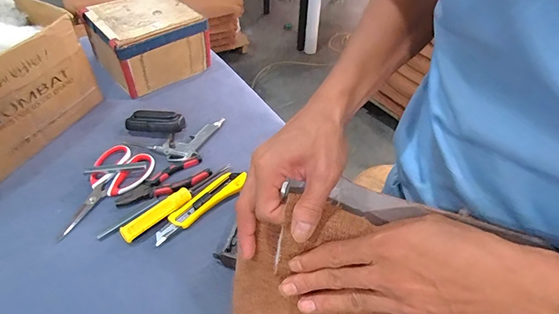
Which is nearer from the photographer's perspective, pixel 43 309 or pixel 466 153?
pixel 466 153

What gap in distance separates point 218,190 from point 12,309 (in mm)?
305

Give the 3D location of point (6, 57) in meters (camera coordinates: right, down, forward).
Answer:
(-0.413, -0.150, 0.479)

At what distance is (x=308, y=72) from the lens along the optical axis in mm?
2090

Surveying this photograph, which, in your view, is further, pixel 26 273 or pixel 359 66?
pixel 26 273

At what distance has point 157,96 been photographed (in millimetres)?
734

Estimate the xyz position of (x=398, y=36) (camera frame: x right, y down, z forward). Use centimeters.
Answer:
(11.7, -12.0, 35.3)

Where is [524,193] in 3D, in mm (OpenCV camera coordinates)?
(179, 26, 281)

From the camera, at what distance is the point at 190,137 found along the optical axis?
64.3 cm

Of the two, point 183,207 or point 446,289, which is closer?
point 446,289

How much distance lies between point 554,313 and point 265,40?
7.812 feet

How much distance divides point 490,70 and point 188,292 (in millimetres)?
415

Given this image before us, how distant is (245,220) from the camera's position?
0.331 meters

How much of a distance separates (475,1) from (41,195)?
0.619 metres

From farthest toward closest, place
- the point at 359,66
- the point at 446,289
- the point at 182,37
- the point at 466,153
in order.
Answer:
the point at 182,37
the point at 359,66
the point at 466,153
the point at 446,289

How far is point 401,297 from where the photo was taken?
27.0 cm

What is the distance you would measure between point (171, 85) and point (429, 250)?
653 millimetres

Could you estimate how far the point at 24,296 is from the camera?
42.9 centimetres

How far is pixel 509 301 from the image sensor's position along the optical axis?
234 mm

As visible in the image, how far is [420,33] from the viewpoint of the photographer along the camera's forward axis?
0.363 m

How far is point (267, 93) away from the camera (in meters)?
2.011

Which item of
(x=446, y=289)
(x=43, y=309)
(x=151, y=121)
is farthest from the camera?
(x=151, y=121)

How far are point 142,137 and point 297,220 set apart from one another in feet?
1.463
